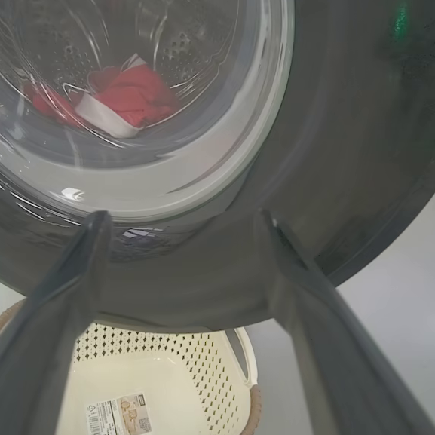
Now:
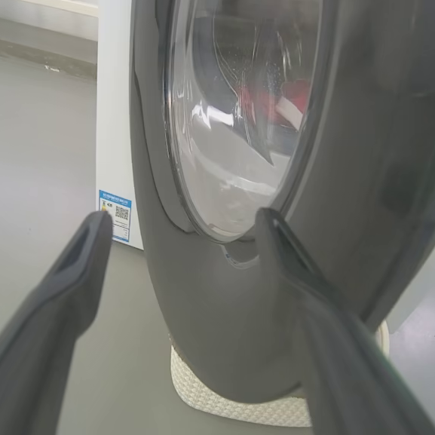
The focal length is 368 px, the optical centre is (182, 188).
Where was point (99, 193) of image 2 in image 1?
out of view
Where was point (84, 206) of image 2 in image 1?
out of view
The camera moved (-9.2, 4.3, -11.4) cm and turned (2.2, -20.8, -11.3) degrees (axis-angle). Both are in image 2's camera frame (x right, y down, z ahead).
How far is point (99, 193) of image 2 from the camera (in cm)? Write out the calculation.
In image 1: out of view, so can't triangulate
Depth by eye ≈ 70.0 cm
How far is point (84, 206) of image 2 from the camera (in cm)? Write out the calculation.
In image 1: out of view, so can't triangulate
Depth by eye ≈ 87.0 cm
